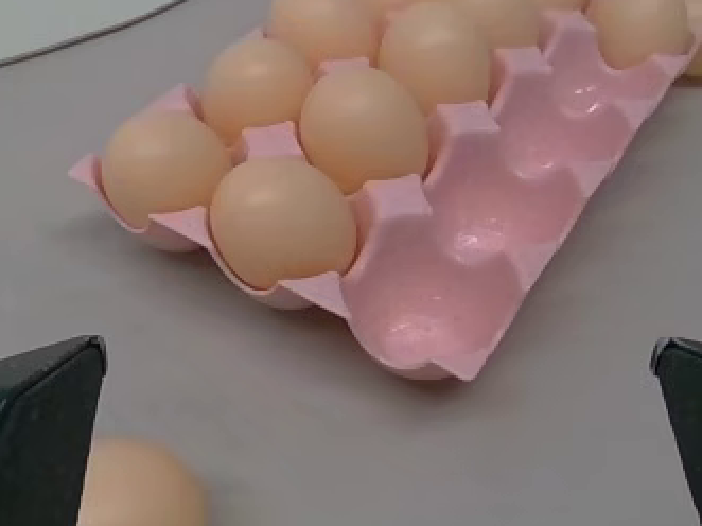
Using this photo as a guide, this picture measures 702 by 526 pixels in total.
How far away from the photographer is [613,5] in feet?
1.104

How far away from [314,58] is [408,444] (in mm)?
146

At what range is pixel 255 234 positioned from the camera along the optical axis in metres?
0.222

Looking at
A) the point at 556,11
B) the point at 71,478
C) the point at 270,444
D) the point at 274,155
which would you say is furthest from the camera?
the point at 556,11

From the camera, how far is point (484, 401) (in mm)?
231

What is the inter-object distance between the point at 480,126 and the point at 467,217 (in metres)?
0.029

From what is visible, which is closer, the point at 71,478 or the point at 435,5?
the point at 71,478

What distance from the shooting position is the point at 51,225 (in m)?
0.269

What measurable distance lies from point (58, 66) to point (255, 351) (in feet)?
0.566

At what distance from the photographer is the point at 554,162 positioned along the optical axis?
0.296 meters

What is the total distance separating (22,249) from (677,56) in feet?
0.829

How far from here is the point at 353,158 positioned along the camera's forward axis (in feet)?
0.824

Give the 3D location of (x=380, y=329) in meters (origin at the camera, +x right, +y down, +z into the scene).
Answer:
(0.008, 0.019, 0.234)

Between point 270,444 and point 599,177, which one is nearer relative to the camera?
point 270,444

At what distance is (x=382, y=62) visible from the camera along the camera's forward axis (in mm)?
292

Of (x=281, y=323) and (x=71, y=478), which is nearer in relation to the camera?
(x=71, y=478)

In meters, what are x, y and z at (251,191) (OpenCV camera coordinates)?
(-0.027, -0.019, 0.225)

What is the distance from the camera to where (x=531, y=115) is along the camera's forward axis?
0.301 metres

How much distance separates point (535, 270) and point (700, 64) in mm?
188

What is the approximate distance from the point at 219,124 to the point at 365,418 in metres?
0.108

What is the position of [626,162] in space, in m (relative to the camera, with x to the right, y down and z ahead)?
(0.105, -0.038, 0.327)

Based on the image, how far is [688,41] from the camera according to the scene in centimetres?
34.0

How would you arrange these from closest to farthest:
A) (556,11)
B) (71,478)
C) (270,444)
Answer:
(71,478) → (270,444) → (556,11)
